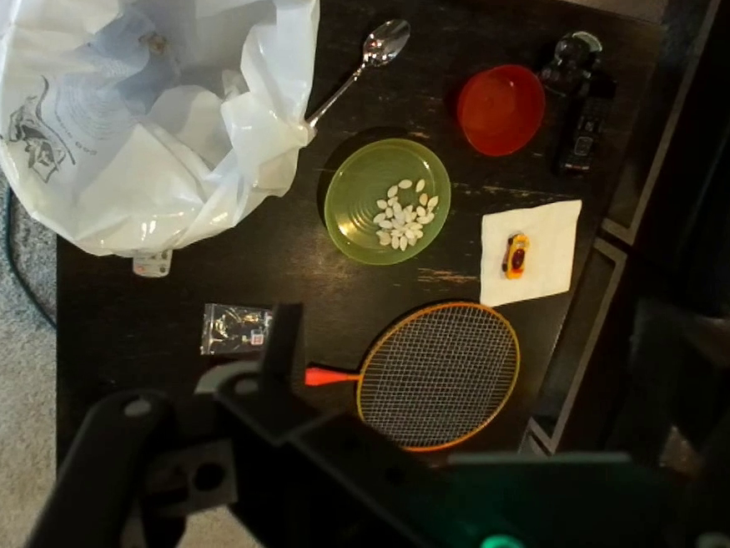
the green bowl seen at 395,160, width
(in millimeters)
around 184 millimeters
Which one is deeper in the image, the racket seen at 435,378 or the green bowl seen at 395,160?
the racket
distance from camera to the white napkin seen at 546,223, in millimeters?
around 965 millimeters
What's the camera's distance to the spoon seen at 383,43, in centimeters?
around 77.0 centimeters
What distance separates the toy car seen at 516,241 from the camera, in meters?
around 0.957 meters
